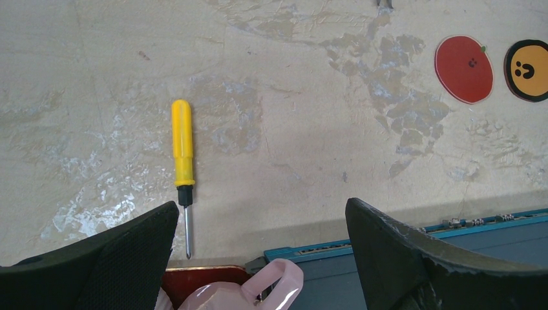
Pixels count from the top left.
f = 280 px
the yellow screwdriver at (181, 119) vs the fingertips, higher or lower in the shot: Higher.
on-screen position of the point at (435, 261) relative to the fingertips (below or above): Below.
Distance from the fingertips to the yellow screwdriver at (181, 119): 0.150 metres.
